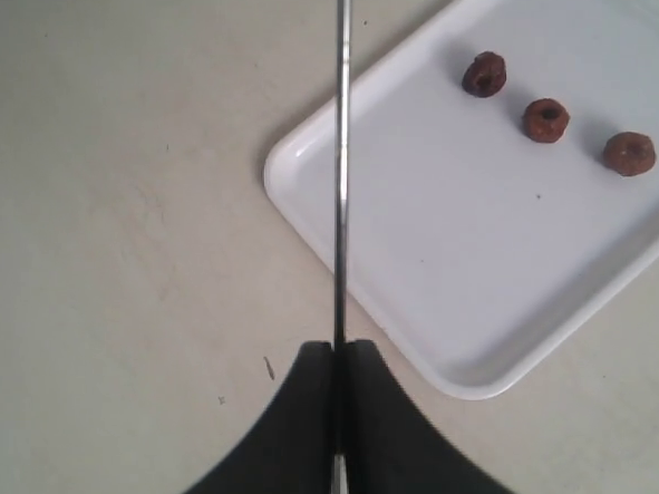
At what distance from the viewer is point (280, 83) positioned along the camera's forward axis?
371 millimetres

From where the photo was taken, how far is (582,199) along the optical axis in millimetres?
311

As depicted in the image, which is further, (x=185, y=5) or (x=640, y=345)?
(x=185, y=5)

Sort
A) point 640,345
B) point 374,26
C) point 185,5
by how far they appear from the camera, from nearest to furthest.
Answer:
point 640,345
point 374,26
point 185,5

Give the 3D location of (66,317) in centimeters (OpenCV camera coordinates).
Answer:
(-16.4, 4.4, 34.8)

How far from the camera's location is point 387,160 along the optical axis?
33.8 centimetres

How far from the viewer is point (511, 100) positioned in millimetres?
335

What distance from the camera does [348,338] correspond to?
0.313 metres

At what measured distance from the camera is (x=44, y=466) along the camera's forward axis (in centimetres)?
32.4

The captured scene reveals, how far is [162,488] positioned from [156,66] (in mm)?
277

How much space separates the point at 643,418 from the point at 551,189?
0.128m

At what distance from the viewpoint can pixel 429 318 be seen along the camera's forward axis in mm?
307

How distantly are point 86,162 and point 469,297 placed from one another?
269 millimetres

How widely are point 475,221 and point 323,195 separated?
0.092 meters

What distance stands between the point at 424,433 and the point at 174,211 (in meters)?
0.302

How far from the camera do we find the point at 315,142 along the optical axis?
34.9 cm

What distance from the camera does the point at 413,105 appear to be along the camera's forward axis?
346 millimetres

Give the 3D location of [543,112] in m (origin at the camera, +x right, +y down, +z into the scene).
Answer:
(0.122, -0.077, 0.311)

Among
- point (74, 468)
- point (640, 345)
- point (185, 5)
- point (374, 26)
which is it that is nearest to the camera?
point (640, 345)

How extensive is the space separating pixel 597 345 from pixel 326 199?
6.69 inches

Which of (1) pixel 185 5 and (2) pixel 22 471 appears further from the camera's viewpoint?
(1) pixel 185 5

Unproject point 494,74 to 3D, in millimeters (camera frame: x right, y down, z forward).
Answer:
(98, -103, 324)
